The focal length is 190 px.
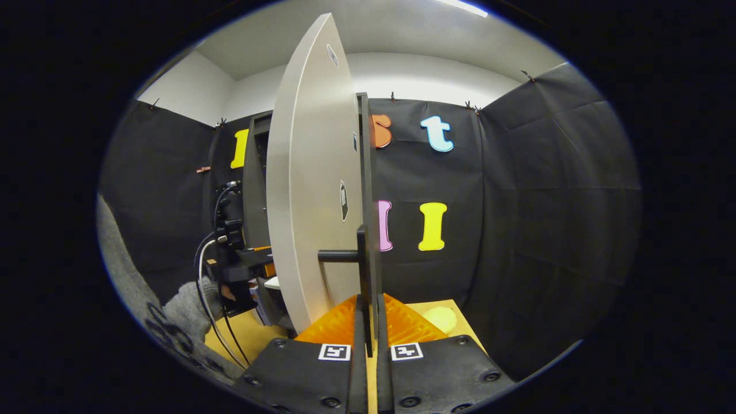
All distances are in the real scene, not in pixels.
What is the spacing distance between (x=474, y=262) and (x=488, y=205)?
352 millimetres

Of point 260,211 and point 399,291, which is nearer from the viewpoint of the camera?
point 260,211

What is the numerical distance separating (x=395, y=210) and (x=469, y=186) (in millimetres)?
417

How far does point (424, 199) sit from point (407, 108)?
22.63 inches

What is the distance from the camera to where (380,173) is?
0.847m

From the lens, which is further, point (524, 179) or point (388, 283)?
point (388, 283)

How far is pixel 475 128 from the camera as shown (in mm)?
832

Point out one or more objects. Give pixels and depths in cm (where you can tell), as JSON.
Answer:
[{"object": "pale yellow coaster", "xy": [440, 318], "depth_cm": 48.3}, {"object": "door", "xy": [310, 190]}]

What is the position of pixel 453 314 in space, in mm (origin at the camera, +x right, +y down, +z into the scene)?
(295, 410, 506)

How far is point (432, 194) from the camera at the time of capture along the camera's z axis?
0.850m

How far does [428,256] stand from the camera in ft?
2.828

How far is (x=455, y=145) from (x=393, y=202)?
488mm

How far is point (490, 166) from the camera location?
2.547 ft

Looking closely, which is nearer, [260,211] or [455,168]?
[260,211]

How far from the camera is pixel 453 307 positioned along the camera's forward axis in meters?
0.650

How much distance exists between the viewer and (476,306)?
0.774m

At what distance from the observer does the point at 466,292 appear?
0.853m

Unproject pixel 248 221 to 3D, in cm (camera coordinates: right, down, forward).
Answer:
(-34.8, 3.3, 44.9)
